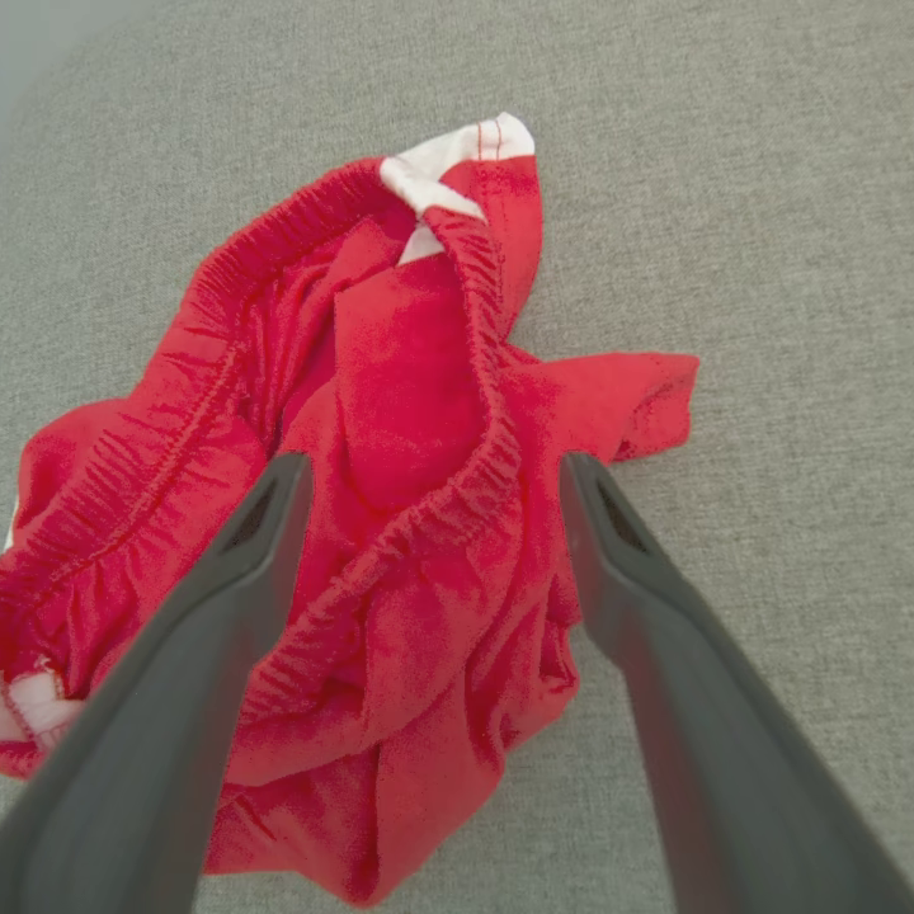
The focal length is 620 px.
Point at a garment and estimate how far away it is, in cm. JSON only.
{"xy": [333, 357], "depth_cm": 15.0}
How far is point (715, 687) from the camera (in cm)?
6.4
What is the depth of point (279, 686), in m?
0.127
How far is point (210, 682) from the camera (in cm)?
7.0
